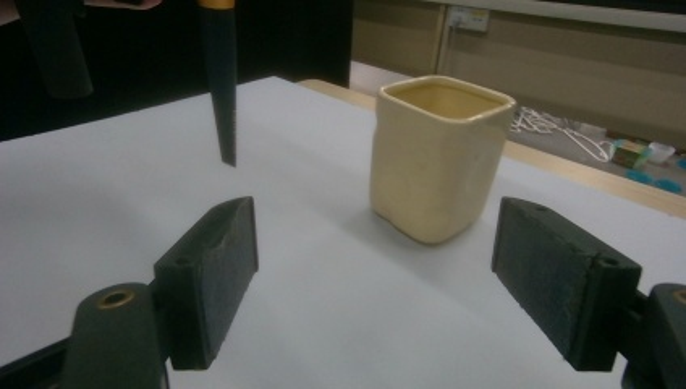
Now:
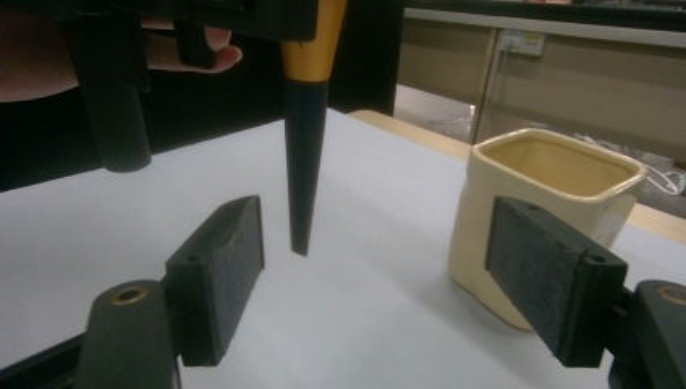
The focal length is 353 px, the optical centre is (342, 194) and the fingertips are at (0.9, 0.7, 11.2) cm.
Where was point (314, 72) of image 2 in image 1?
[216, 2]
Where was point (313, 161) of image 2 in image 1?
[230, 81]
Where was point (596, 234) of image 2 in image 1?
[473, 154]
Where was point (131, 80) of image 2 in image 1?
[67, 6]
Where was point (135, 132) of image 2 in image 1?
[75, 57]
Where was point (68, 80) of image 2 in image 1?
[9, 14]
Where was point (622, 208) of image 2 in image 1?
[495, 137]
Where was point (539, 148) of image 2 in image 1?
[442, 92]
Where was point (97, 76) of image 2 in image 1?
[36, 3]
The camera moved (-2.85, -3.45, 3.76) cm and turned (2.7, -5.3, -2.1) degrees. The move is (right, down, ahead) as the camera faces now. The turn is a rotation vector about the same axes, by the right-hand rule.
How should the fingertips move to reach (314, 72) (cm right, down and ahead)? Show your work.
In image 1: (216, 2)
Lens distortion: small
With the camera's turn undone = (216, 2) rotated by (-2.7, 5.3, 2.1) degrees = (261, 24)
Shift in x = 261 - 314 = -53 px
Pixels from centre = 261 - 342 = -81 px
Depth = (focal length * move right - pixels from centre * move ahead) / shift = (353 * (-2.85) - (-81) * 3.76) / (-53) = (-1006.05 - (-304.56)) / (-53) = -701.49 / (-53) = 13.2 cm
Right of the camera = (x - centre x) * depth / focal length = (314 - 342) * 13.2 / 353 = -1.0 cm
Down from the camera = (y - centre y) * depth / focal length = (72 - 194) * 13.2 / 353 = -4.6 cm
Offset = (right, down, depth) - fingertips = (-1.0, -4.6, 13.2) - (0.9, 0.7, 11.2) = (-1.9, -5.3, 2.0) cm
Would closing now pinch that exact spot? no
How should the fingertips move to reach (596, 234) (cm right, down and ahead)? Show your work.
In image 1: (473, 154)
Lens distortion: small
With the camera's turn undone = (473, 154) rotated by (-2.7, 5.3, 2.1) degrees = (512, 175)
Shift in x = 512 - 596 = -84 px
Pixels from centre = 512 - 342 = 170 px
Depth = (focal length * move right - pixels from centre * move ahead) / shift = (353 * (-2.85) - 170 * 3.76) / (-84) = (-1006.05 - 639.2) / (-84) = -1645.25 / (-84) = 19.6 cm
Right of the camera = (x - centre x) * depth / focal length = (596 - 342) * 19.6 / 353 = 14.1 cm
Down from the camera = (y - centre y) * depth / focal length = (234 - 194) * 19.6 / 353 = 2.2 cm
Offset = (right, down, depth) - fingertips = (14.1, 2.2, 19.6) - (0.9, 0.7, 11.2) = (13.2, 1.5, 8.4) cm
Would closing now pinch that exact spot? no
